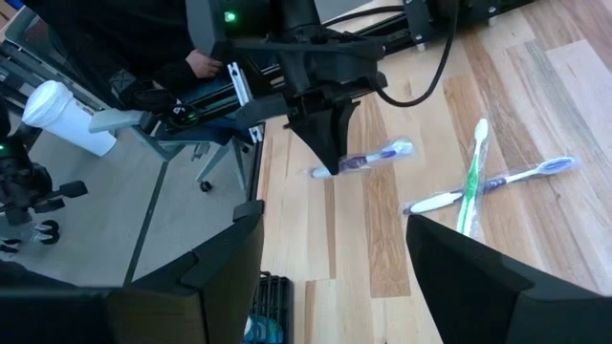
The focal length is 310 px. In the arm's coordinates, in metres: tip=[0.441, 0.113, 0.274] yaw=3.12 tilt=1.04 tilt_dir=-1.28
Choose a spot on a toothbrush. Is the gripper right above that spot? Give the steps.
Toothbrush: at (553, 166)
Going straight down, the gripper lands at: (443, 331)
Gap right in the image: about 0.152 m
Gap up in the image: about 0.154 m
Image right, in the arm's axes = (cos(yaw), sin(yaw)) = (cos(3.12), sin(3.12)) = (-1.000, 0.022)
Image up, in the arm's axes = (-sin(yaw), cos(yaw)) = (-0.022, -1.000)
Move = gap right * image right + gap up * image up = 0.152 * (-1.000, 0.022) + 0.154 * (-0.022, -1.000) = (-0.155, -0.151) m
New position = tip + move = (0.441, 0.113) + (-0.155, -0.151) = (0.286, -0.038) m
Length of the move = sqrt((-0.155)^2 + (-0.151)^2) = 0.216 m
Lined up (within 0.02 m)? 0.216 >= 0.02, so no
